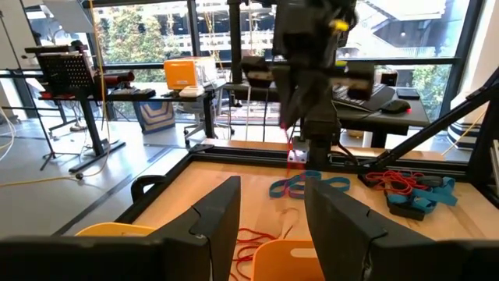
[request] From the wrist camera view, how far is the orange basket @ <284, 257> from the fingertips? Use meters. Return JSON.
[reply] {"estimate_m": 0.26}
